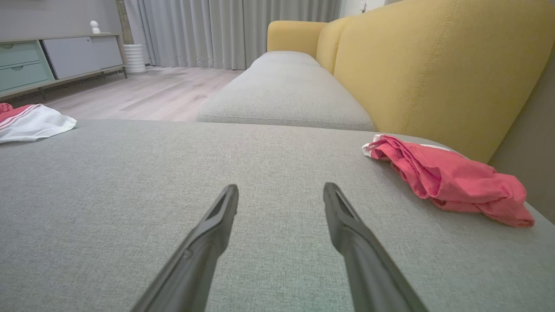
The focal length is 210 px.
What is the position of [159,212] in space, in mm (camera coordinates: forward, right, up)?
(215, -120, -39)

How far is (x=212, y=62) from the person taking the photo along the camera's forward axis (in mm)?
3411

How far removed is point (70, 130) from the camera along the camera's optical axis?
38.6cm

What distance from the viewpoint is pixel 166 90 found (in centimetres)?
214.3

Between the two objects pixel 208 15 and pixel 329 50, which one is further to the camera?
pixel 208 15

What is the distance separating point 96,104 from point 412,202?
229.8 centimetres

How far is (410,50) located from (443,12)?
3.83 inches

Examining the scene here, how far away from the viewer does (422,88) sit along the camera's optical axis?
508mm

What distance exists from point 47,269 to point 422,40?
73.3cm

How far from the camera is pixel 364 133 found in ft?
1.446

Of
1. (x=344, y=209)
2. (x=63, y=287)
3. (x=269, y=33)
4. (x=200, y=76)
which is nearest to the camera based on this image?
(x=344, y=209)

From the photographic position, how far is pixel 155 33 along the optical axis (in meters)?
3.199

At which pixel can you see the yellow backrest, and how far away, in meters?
[433,64], 0.477 meters

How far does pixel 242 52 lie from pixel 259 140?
11.473 feet

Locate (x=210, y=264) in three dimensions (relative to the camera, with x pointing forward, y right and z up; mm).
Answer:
(72, -23, -31)

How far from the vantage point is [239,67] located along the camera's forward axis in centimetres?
341.7

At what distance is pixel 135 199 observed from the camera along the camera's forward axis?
22.6 centimetres

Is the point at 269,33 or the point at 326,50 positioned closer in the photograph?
the point at 326,50
